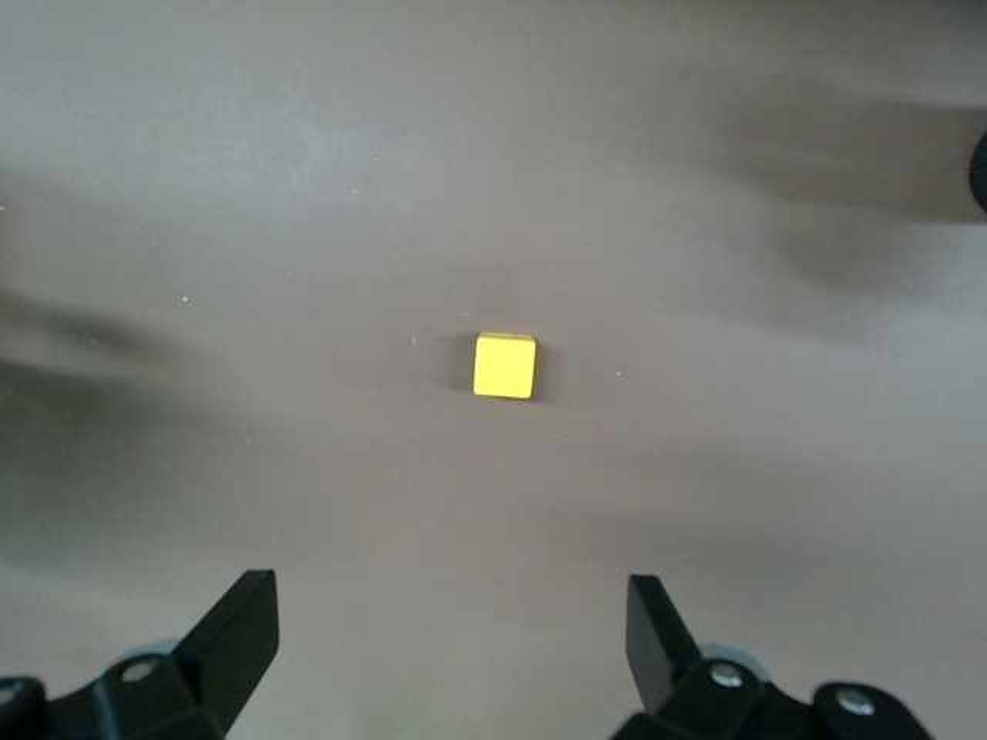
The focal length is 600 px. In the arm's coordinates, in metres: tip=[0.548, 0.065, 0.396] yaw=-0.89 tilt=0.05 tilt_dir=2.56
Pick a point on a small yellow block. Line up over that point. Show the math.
Small yellow block: pixel (505, 366)
Where the gripper would land: (502, 387)
Offset right in the image ≈ 0.003 m
Offset up in the image ≈ 0.018 m
Image right, in the arm's axes = (cos(yaw), sin(yaw)) = (cos(-0.89), sin(-0.89)) = (0.629, -0.777)
Image up, in the arm's axes = (-sin(yaw), cos(yaw)) = (0.777, 0.629)
Move = offset right × image right + offset up × image up = 0.003 × (0.629, -0.777) + 0.018 × (0.777, 0.629) = (0.016, 0.009) m
Goal = tip + move = (0.548, 0.065) + (0.016, 0.009) = (0.564, 0.074) m
Distance to move = √(0.016² + 0.009²) = 0.018 m
Lined up to begin with (within 0.02 m)? 0.018 < 0.02, so yes
